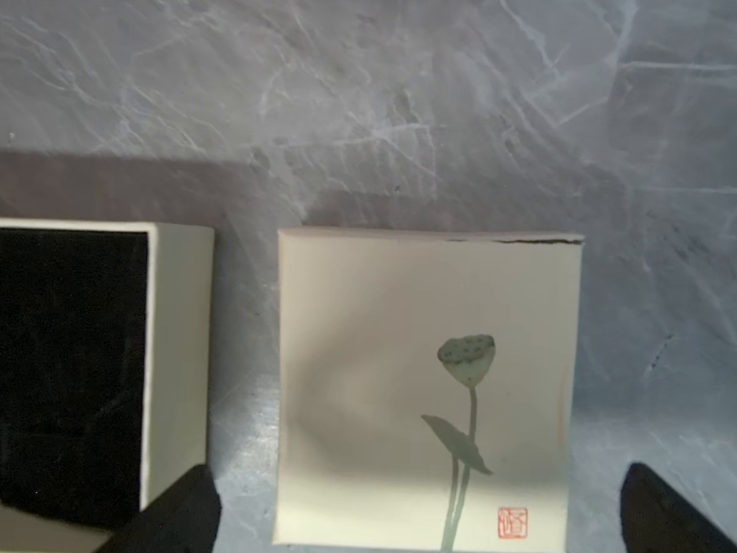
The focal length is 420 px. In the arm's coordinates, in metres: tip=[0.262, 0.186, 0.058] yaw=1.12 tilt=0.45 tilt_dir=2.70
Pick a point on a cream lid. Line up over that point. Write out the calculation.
Cream lid: at (383, 369)
Where the gripper would land: (421, 436)
Gap right in the picture ≈ -0.010 m
Gap up in the picture ≈ 0.019 m
Picture right, in the arm's axes = (cos(yaw), sin(yaw)) = (cos(1.12), sin(1.12)) = (0.436, 0.900)
Picture up, in the arm's axes = (-sin(yaw), cos(yaw)) = (-0.900, 0.436)
Move = gap right · picture right + gap up · picture up = -0.010 · (0.436, 0.900) + 0.019 · (-0.900, 0.436) = (-0.021, -0.001) m
New position = tip + move = (0.262, 0.186) + (-0.021, -0.001) = (0.241, 0.185) m
Length of the move = √((-0.021)² + (-0.001)²) = 0.021 m
Lined up before the move (within 0.02 m)? 0.021 ≥ 0.02, so no
